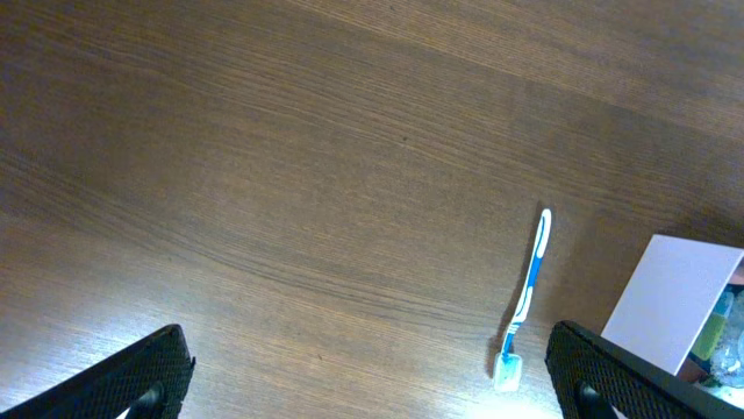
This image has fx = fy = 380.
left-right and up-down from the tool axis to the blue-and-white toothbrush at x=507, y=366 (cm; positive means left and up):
(-13.9, -24.3)
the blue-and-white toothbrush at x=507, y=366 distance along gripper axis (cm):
20.8
